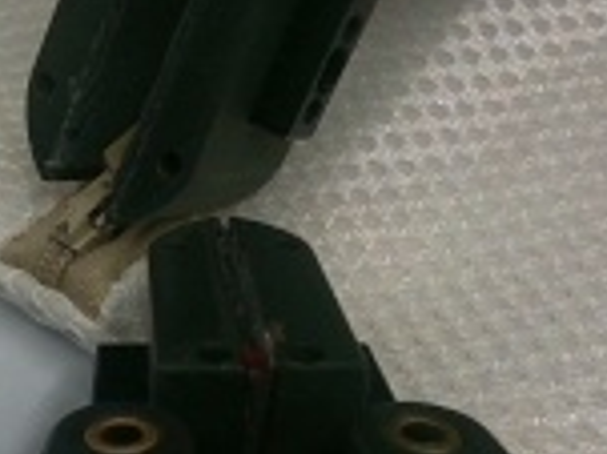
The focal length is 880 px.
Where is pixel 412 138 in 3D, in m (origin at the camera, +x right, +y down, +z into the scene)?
(0.014, -0.012, 0.125)

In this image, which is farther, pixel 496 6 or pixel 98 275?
pixel 496 6

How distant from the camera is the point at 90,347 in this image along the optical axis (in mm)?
99

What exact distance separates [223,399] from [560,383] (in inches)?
1.81

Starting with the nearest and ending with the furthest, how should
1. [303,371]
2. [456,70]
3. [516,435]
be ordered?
[303,371]
[516,435]
[456,70]

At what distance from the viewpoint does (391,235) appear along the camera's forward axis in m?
0.114

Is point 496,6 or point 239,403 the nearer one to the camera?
point 239,403

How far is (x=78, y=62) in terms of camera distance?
11.0cm

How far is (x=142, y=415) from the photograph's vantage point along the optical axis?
0.233ft

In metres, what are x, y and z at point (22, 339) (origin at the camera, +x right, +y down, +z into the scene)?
(-0.036, 0.014, 0.107)

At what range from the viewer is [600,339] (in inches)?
4.23

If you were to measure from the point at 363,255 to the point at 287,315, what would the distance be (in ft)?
0.101

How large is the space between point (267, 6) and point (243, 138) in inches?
0.63

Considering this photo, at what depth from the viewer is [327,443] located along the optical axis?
76 mm

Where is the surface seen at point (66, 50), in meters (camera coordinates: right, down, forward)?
(-0.031, -0.023, 0.111)

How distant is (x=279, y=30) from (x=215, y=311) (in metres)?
0.035

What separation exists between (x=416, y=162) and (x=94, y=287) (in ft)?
0.154

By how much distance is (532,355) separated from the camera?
10.5 centimetres

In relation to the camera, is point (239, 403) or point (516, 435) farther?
point (516, 435)

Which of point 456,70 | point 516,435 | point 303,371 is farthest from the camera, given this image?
point 456,70

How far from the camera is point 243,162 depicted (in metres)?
0.096

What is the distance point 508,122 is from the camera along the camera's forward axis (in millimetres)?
139

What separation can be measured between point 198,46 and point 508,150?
0.180ft
